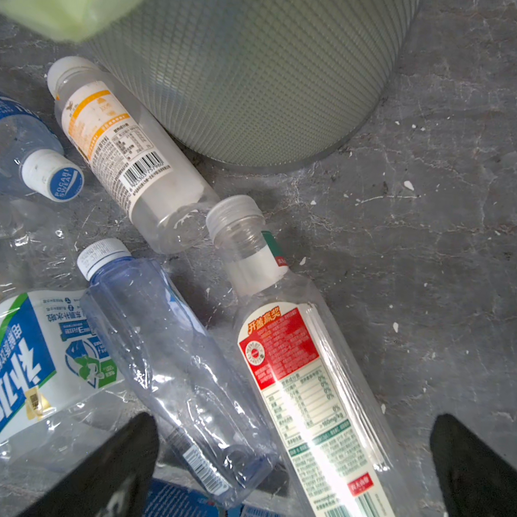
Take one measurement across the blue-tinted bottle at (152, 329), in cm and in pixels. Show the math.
Real size ≈ 18.1 cm
Edges: (96, 243), (256, 488)
Size in the image = √((256 − 96)² + (488 − 243)²) = 293 px
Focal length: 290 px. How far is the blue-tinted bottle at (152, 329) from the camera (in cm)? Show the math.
Distance = focal length × real size / size in the image = 290 × 18.1 / 293 = 17.9 cm
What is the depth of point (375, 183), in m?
0.23
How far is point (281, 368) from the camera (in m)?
0.16
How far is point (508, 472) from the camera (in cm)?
6.6
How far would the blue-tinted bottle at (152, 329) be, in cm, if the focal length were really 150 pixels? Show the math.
Distance = focal length × real size / size in the image = 150 × 18.1 / 293 = 9.3 cm
